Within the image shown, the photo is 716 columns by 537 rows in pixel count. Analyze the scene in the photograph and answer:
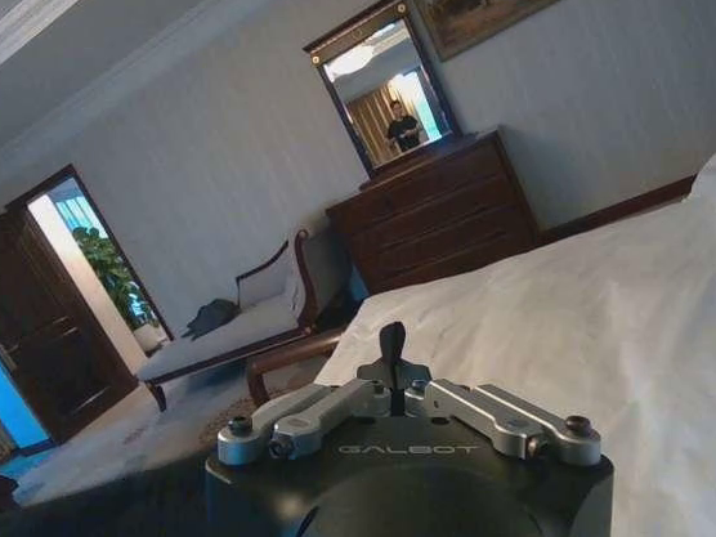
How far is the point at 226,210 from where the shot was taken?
398.1 centimetres

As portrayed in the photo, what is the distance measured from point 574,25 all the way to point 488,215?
4.077ft

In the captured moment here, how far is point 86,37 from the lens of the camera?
3.331 meters

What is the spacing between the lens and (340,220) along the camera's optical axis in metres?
3.221

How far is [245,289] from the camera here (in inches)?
159.36

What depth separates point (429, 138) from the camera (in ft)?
10.949

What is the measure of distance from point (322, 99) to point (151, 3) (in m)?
1.252

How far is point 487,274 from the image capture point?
146.4 cm

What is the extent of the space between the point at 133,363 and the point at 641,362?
16.825 feet

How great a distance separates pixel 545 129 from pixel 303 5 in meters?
1.774

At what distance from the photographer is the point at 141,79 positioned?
3.786 m

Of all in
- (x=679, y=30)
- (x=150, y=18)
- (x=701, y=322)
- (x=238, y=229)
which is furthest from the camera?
(x=238, y=229)

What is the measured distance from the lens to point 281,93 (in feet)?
11.585

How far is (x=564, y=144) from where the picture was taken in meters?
3.147

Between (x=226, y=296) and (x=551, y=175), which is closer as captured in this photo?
(x=551, y=175)

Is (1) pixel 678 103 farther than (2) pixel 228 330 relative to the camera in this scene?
No

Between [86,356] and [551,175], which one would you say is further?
[86,356]

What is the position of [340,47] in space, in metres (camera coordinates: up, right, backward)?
(1.455, -0.114, -3.269)

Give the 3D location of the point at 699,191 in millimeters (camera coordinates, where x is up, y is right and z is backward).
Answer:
(214, 945, -1361)

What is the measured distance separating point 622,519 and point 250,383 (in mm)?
1542

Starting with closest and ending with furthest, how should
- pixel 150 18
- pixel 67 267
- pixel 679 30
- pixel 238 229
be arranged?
1. pixel 679 30
2. pixel 150 18
3. pixel 238 229
4. pixel 67 267

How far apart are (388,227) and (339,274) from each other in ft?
1.824

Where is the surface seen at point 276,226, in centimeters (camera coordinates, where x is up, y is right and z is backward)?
(32.9, -63.1, -390.3)
